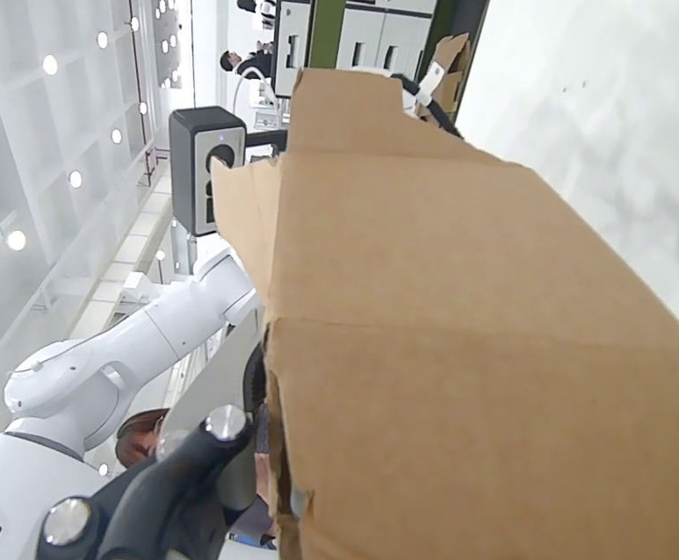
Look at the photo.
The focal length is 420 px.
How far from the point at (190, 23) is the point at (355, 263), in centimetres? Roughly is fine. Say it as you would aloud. Eight hundred centimetres
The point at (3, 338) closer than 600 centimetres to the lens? Yes
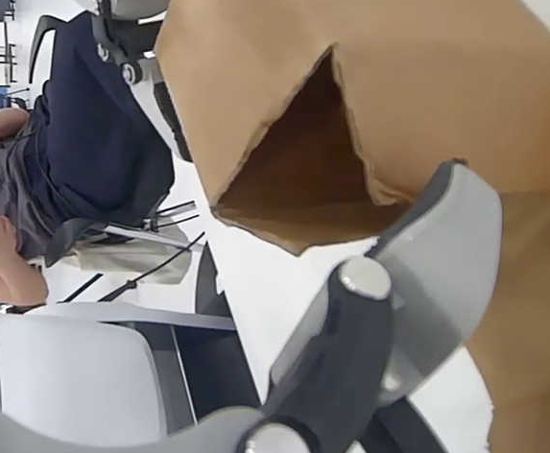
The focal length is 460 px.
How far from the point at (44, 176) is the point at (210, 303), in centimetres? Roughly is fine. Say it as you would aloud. Forty-two centimetres
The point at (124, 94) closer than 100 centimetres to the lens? Yes
